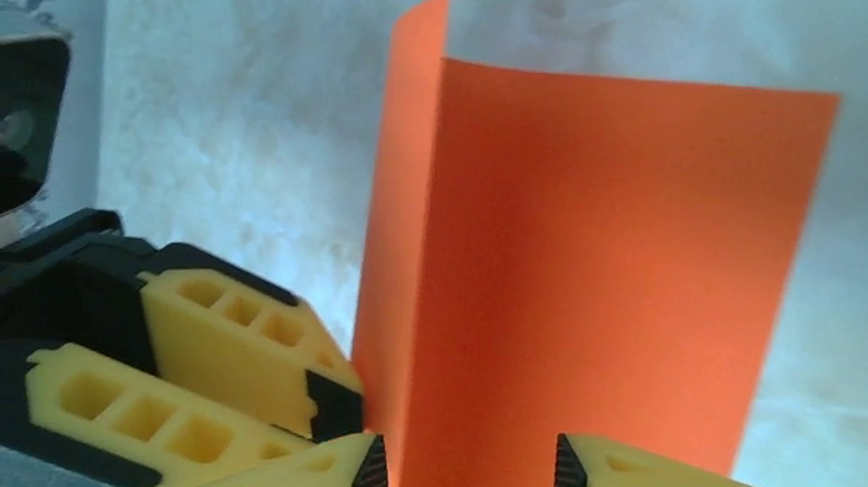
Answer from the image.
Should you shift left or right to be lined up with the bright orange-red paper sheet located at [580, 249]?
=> right
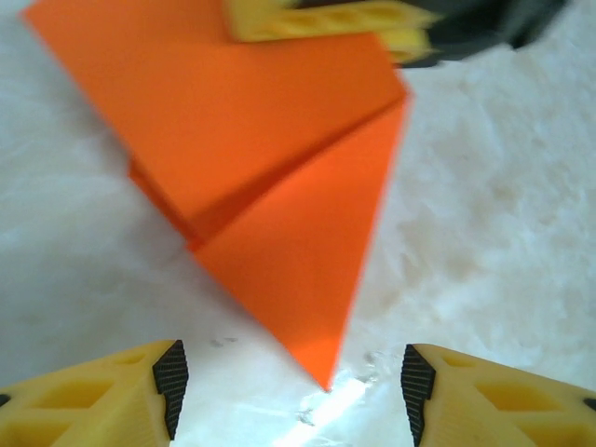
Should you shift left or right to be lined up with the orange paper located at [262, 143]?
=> left
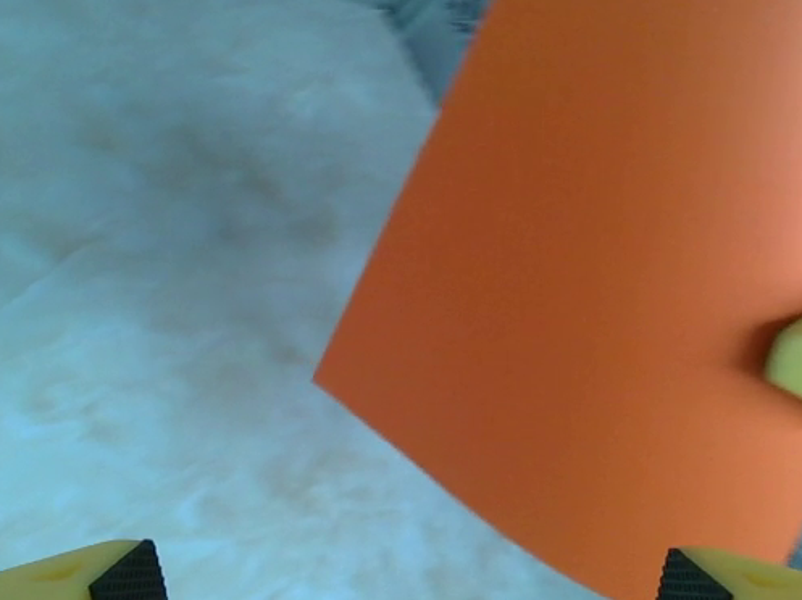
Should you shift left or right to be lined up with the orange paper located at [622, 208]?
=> right
